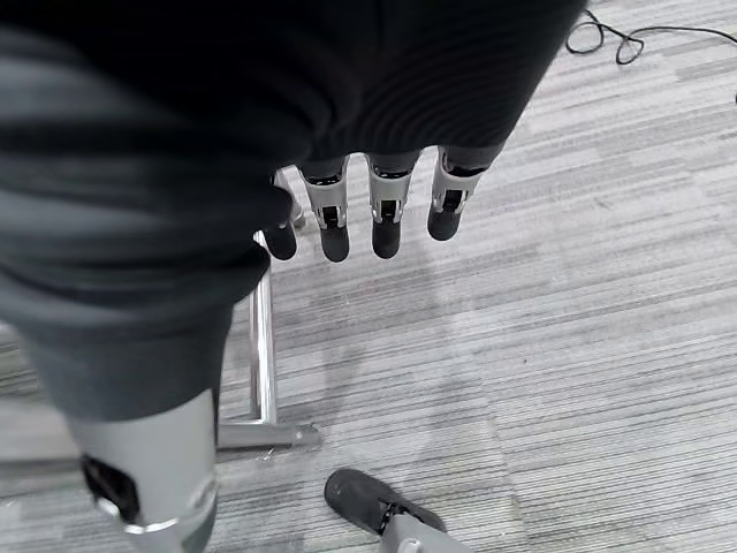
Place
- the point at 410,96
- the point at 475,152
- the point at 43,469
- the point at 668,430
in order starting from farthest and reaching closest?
the point at 668,430 → the point at 43,469 → the point at 475,152 → the point at 410,96

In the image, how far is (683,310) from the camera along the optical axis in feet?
1.881

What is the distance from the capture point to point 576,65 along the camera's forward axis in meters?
0.732

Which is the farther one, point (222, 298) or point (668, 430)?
point (668, 430)

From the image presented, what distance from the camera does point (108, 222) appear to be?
47 mm

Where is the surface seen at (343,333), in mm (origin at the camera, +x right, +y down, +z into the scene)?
(-13, 69, 640)

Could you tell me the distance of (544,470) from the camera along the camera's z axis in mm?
540

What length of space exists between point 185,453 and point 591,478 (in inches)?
24.20

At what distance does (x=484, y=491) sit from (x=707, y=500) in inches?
11.99

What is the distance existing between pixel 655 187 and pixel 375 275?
51.3 cm

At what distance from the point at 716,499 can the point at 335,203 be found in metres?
0.695

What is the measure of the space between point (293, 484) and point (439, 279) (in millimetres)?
418

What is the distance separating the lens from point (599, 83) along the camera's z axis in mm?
713

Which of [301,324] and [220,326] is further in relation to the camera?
[301,324]

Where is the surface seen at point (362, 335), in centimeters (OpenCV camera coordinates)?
(2.0, 7.3, 63.4)

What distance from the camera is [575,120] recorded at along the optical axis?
0.696 metres

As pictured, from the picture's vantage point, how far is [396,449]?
1.892 ft

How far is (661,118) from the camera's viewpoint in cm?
67.5

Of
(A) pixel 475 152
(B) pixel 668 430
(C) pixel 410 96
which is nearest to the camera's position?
(C) pixel 410 96

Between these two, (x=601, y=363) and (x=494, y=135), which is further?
(x=601, y=363)

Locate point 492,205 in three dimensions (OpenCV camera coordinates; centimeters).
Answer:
(25.9, -16.2, 66.7)

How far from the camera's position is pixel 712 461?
51.2 centimetres

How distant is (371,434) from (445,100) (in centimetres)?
58.6
